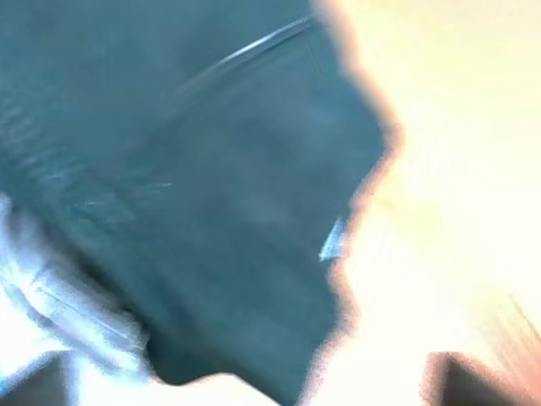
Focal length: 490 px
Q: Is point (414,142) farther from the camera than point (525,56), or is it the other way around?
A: point (414,142)
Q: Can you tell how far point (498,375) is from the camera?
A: roughly 25.3 inches
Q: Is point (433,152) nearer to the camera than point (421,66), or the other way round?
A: point (421,66)
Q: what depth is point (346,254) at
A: roughly 17.6 inches
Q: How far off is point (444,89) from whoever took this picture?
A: roughly 18.9 inches
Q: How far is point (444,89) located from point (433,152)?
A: roughly 3.7 inches
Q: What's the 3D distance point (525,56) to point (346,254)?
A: roughly 9.0 inches
